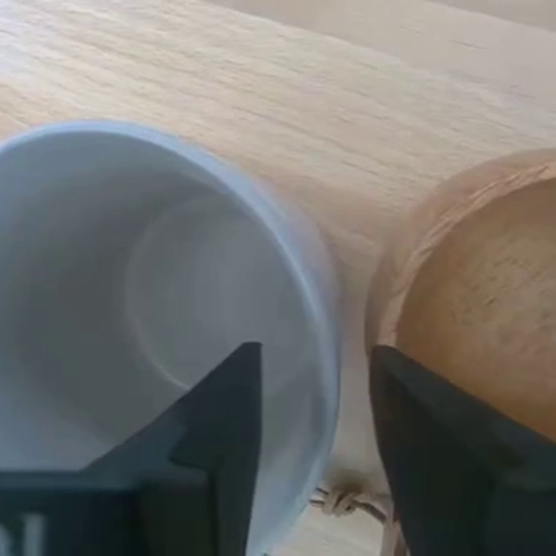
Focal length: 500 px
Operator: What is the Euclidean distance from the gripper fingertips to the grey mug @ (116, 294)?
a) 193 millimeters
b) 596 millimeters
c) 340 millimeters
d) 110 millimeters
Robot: d)
